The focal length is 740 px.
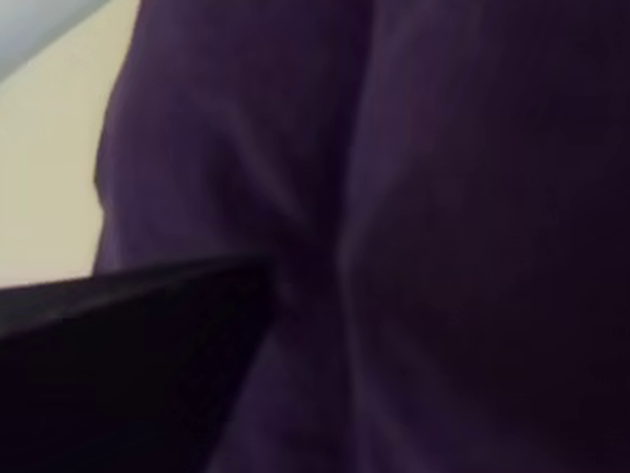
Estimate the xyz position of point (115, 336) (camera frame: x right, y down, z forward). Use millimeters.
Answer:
(-22, 11, 78)

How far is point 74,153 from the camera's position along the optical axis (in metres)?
0.529

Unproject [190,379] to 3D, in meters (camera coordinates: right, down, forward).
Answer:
(-0.016, 0.018, 0.093)

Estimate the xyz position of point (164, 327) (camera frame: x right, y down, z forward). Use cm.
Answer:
(-1.8, 1.1, 8.7)

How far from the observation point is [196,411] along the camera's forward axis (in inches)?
3.75

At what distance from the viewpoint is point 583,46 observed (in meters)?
0.081

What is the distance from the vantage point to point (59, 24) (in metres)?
0.664

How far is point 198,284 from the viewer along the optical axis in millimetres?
94

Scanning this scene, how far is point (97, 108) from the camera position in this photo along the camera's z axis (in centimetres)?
51.1

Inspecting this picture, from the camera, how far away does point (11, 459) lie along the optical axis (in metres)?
0.064

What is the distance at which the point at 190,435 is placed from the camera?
94 millimetres

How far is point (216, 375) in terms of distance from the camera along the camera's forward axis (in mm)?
99
